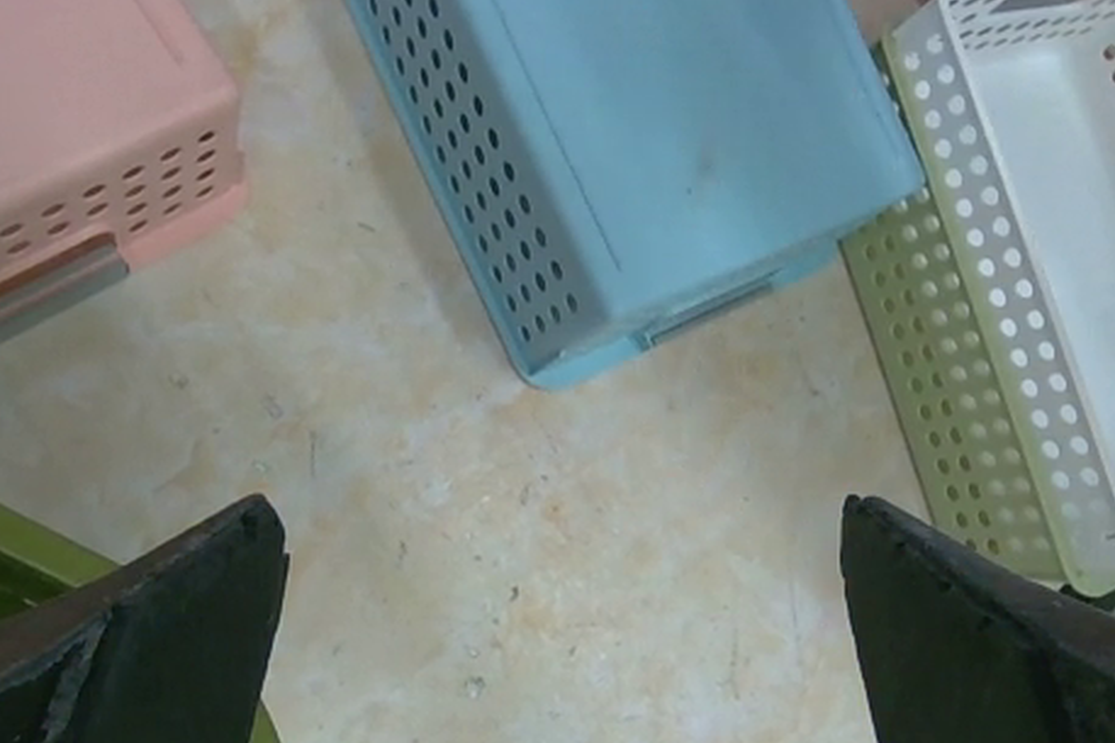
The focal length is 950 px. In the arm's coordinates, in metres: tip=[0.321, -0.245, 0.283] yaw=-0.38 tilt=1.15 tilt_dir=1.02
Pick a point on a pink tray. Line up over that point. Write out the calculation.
Pink tray: at (1, 108)
Spot straight below the gripper: (340, 599)
Error right in the picture: about -0.128 m
Error up in the picture: about 0.145 m
Picture right, in the arm's axes = (cos(yaw), sin(yaw)) = (cos(-0.38), sin(-0.38)) = (0.929, -0.371)
Picture up, in the arm's axes = (-sin(yaw), cos(yaw)) = (0.371, 0.929)
Move = error right * picture right + error up * picture up = -0.128 * (0.929, -0.371) + 0.145 * (0.371, 0.929) = (-0.065, 0.182) m
Target = tip + move = (0.321, -0.245) + (-0.065, 0.182) = (0.256, -0.063) m
Length of the move = sqrt((-0.065)^2 + 0.182^2) = 0.193 m
Lined up before the move (within 0.02 m)? 0.193 >= 0.02, so no
